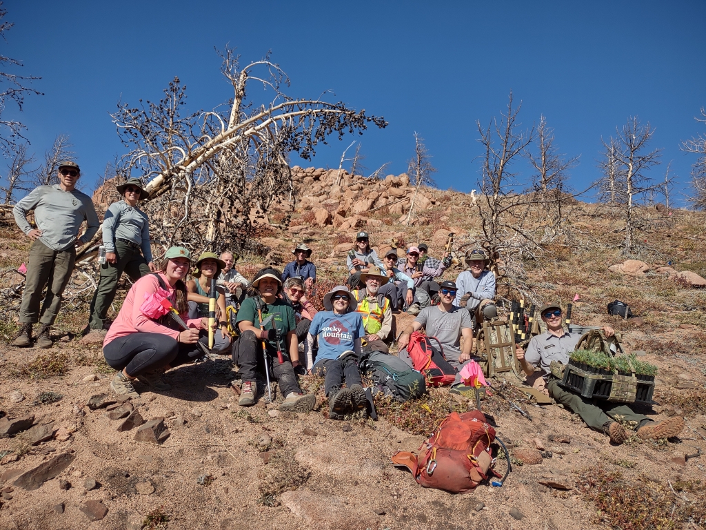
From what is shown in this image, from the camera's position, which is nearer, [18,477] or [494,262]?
[18,477]

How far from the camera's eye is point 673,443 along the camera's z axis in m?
4.34

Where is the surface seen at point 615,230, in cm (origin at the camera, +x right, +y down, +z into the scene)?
(1212, -158, 1977)

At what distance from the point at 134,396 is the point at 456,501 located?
313 centimetres

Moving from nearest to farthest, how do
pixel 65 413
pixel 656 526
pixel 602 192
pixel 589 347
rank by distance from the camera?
1. pixel 656 526
2. pixel 65 413
3. pixel 589 347
4. pixel 602 192

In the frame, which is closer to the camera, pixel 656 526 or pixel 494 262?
pixel 656 526

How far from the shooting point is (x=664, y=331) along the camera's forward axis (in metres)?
8.66

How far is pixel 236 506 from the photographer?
10.2 feet

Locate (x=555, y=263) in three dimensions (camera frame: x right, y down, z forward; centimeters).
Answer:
(699, -4, 1478)

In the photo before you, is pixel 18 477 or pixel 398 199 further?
pixel 398 199

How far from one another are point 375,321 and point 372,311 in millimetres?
151

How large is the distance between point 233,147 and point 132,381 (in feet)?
15.8

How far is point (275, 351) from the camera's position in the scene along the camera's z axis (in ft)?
16.5

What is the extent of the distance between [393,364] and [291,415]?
4.14 ft

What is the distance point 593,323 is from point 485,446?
686 centimetres

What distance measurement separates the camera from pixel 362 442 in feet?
13.0

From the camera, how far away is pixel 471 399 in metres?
5.00

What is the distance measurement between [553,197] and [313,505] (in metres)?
17.7

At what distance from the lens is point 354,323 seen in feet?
17.2

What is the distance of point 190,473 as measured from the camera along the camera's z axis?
11.1 ft

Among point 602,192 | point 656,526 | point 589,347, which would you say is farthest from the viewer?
point 602,192

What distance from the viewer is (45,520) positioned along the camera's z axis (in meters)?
2.77

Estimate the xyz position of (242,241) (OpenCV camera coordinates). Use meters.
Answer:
(-2.47, -0.52, 9.56)
